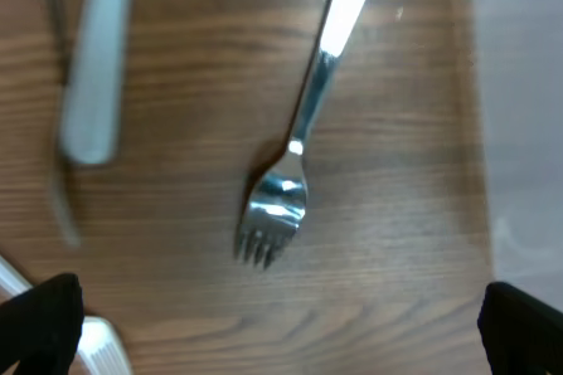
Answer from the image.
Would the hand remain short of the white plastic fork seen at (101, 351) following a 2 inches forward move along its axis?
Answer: yep
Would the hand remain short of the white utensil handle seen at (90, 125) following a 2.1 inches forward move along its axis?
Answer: yep
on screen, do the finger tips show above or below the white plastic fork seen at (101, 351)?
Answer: The finger tips appear above the white plastic fork seen at (101, 351) in the picture.
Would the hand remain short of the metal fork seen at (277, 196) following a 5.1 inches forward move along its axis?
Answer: nope
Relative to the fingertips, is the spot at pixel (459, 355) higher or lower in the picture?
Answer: The spot at pixel (459, 355) is lower in the picture.
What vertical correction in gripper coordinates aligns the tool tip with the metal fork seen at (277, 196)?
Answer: It's 1.5 inches down.
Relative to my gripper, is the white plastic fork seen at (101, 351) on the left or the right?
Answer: Hmm, left.
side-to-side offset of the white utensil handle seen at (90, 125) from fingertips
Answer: 3.5 inches left or so.
